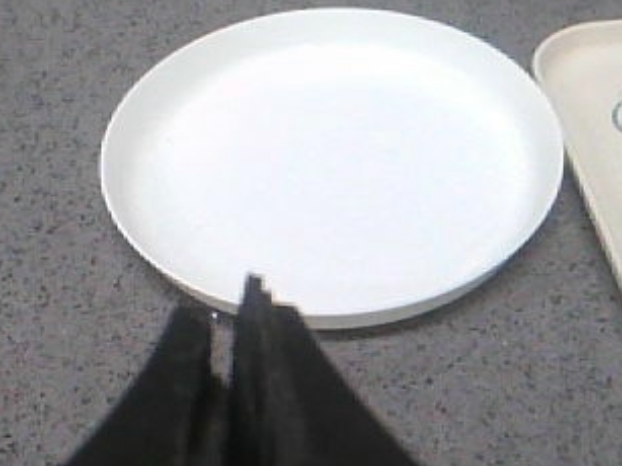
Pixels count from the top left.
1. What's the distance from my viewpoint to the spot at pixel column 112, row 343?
360 mm
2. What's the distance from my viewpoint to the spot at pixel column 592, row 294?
365 mm
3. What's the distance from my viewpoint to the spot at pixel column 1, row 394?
347 mm
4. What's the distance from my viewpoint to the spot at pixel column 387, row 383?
343 mm
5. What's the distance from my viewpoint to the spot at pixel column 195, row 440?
92 mm
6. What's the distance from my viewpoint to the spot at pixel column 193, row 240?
391 mm
